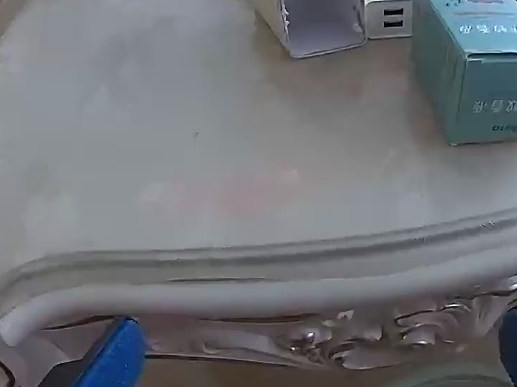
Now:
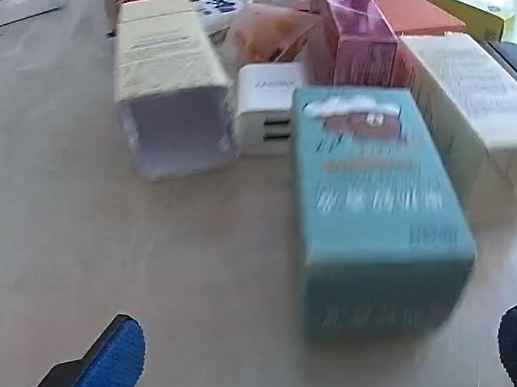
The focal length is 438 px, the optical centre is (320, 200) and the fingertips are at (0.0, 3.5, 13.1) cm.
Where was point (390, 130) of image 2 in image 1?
out of view
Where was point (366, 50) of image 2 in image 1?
out of view
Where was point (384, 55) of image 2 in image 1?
out of view
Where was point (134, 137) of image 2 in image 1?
[286, 23]
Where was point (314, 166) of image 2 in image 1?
[449, 13]
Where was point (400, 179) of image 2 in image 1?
[506, 20]
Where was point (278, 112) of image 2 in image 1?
[395, 2]
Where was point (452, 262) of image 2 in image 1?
out of view
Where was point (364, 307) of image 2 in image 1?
[498, 100]
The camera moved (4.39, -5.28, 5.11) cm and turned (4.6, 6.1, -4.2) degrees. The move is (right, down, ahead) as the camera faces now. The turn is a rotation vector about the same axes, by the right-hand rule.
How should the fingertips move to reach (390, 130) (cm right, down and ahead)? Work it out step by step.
Match in image 1: out of view, so can't triangulate
Depth: about 14.7 cm
Right of the camera = (x - centre x) * depth / focal length = (390 - 320) * 14.7 / 438 = 2.3 cm
Down from the camera = (y - centre y) * depth / focal length = (130 - 200) * 14.7 / 438 = -2.3 cm
From the fingertips = (right, down, depth) - fingertips = (2.3, -2.3, 14.7) - (0.0, 3.5, 13.1) = (2.3, -5.8, 1.6) cm
If I closed now, would that point be between the fingertips? no
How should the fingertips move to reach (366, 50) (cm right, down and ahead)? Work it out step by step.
Match in image 1: out of view, so can't triangulate
Depth: about 18.6 cm
Right of the camera: about 2.0 cm
Down from the camera: about -6.7 cm
From the fingertips = (right, down, depth) - fingertips = (2.0, -6.7, 18.6) - (0.0, 3.5, 13.1) = (2.0, -10.2, 5.5) cm
If I closed now, would that point be between the fingertips? no
